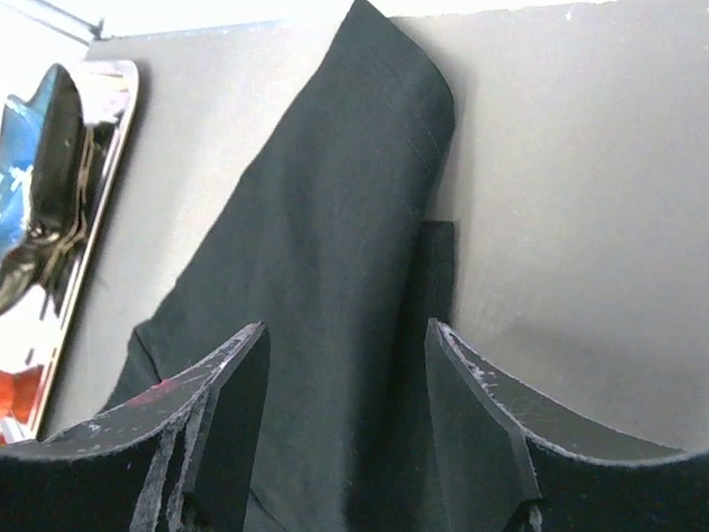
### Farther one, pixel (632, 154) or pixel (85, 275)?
Pixel (85, 275)

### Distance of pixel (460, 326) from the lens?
0.161 m

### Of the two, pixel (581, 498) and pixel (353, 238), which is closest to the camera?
Pixel (581, 498)

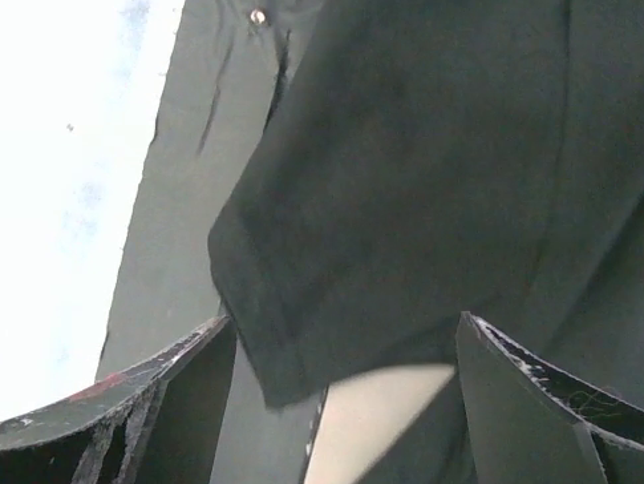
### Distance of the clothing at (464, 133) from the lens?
0.239 m

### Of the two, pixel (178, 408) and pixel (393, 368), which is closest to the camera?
Pixel (178, 408)

